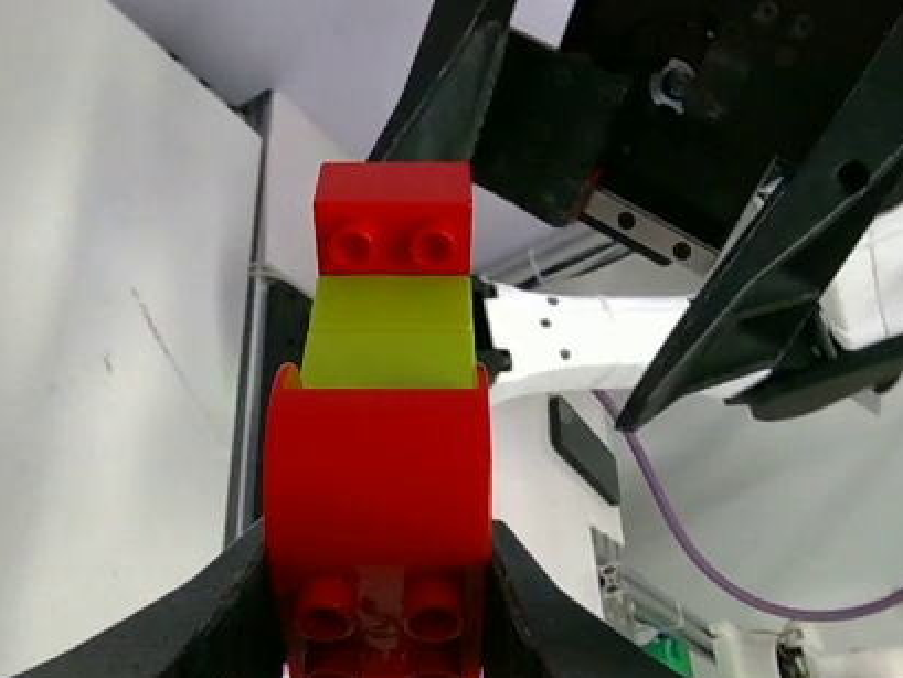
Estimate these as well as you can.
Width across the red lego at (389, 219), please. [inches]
1.1

